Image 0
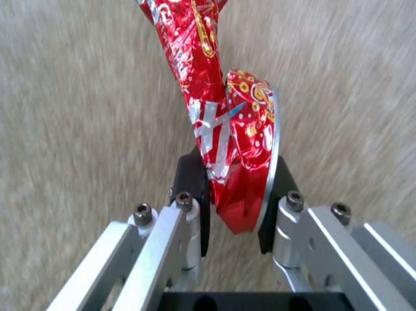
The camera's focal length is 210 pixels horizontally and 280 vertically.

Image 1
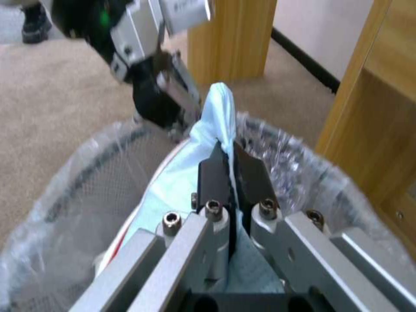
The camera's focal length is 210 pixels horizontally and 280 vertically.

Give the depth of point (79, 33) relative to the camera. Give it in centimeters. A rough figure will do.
17 centimetres
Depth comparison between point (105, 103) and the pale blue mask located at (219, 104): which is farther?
Point (105, 103)
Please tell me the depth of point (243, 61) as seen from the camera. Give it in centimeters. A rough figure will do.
106 centimetres
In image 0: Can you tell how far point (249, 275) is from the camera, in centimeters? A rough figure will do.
18 centimetres
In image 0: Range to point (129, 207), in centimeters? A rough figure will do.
19 centimetres
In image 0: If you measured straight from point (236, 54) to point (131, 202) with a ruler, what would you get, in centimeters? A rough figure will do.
13 centimetres
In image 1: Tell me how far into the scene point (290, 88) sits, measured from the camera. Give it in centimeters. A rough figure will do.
104 centimetres
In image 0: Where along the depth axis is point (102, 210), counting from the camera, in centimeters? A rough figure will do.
18 centimetres
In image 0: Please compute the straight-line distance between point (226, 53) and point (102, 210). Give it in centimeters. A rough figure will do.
15 centimetres
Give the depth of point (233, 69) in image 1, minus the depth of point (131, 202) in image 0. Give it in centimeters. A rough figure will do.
87 centimetres
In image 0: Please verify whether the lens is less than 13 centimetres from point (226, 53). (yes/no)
No
